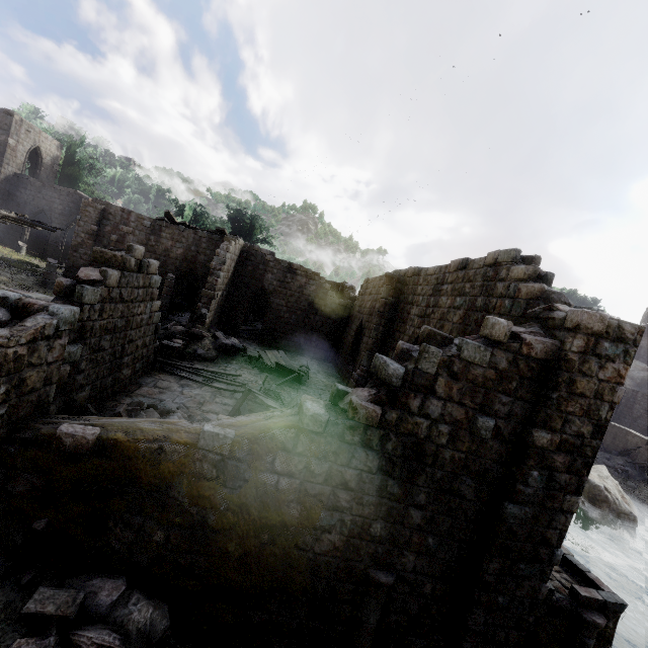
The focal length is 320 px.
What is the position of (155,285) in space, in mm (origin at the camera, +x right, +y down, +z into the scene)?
(-5203, -1203, 10000)

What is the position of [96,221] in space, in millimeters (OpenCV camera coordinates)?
(-15599, -7052, 22234)

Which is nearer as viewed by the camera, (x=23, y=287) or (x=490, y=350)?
(x=490, y=350)

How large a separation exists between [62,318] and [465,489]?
7.67 metres

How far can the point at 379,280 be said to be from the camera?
18953 mm

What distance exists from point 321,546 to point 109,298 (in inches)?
276

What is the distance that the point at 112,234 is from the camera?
22.8 metres

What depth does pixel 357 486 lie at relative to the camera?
19.1 feet

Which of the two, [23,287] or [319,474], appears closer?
[319,474]

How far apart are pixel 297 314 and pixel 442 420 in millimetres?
19784

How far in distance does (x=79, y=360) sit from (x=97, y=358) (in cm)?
77

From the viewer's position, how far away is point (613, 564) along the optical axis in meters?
19.1

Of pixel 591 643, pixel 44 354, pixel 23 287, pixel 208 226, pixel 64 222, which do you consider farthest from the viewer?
pixel 208 226

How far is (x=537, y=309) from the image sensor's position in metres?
6.58

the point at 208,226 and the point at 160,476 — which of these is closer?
the point at 160,476

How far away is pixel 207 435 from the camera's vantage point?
5379 millimetres

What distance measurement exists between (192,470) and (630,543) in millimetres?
30499

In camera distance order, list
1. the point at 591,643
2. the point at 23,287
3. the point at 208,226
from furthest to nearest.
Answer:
the point at 208,226, the point at 23,287, the point at 591,643

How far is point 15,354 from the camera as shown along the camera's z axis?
15.2 ft

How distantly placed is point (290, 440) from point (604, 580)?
22307mm

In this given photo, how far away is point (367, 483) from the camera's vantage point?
19.1 ft

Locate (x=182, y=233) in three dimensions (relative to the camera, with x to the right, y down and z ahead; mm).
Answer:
(-10231, -6564, 23469)

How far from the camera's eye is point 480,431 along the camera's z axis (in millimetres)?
5879
